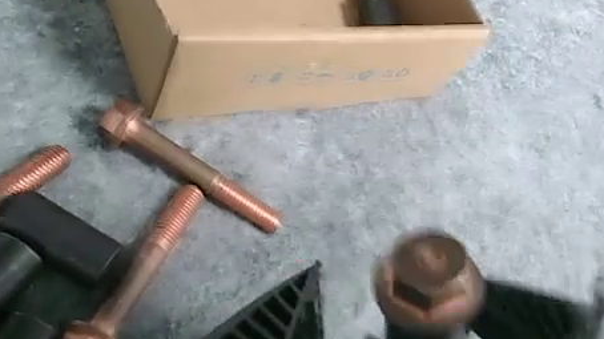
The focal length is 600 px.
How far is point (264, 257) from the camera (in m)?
0.227
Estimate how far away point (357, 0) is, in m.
0.325
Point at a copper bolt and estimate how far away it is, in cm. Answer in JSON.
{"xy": [124, 122], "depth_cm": 21.4}
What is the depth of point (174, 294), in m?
0.206
